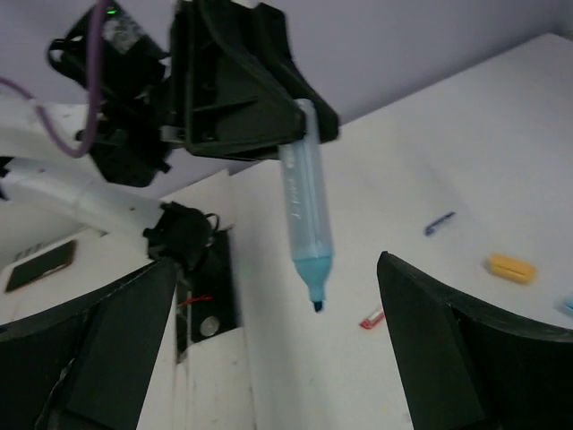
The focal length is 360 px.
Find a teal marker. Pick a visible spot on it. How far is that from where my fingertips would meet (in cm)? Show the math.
Where the fingertips would meet: pixel (275, 263), depth ≈ 14.9 cm
Teal marker: pixel (303, 176), depth ≈ 16.9 cm
Forward = object depth - fingertip depth = 16.9 - 14.9 = 2.0 cm
Right of the fingertips ≈ 1.2 cm
Down from the fingertips ≈ -3.8 cm
Distance = √(forward² + right² + down²) = √(2.0² + 1.2² + (-3.8)²) = 4.5 cm
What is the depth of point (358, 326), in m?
0.430
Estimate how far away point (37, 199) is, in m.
0.441
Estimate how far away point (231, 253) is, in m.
0.596
